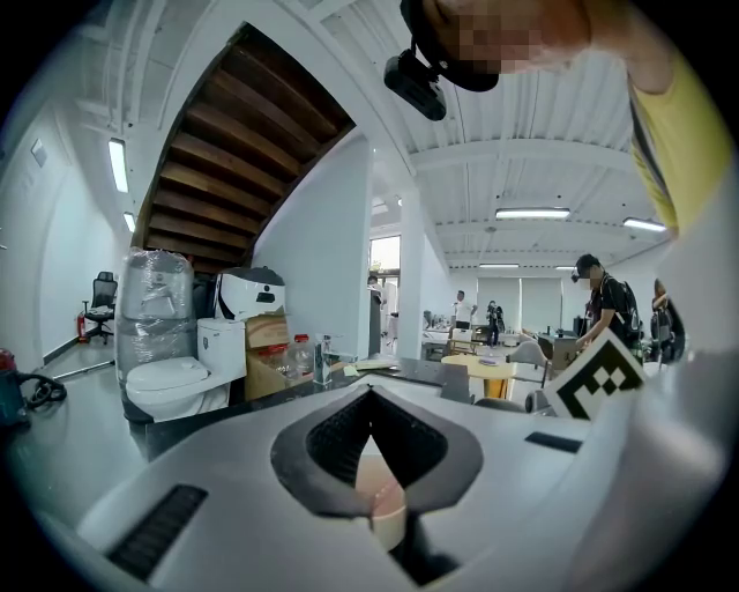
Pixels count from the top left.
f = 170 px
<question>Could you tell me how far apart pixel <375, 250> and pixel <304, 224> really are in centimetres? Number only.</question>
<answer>359</answer>
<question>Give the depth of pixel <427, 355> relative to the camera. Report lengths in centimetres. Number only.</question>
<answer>288</answer>
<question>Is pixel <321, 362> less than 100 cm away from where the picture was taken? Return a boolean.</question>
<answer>True</answer>
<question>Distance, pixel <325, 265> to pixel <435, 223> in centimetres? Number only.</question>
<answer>290</answer>
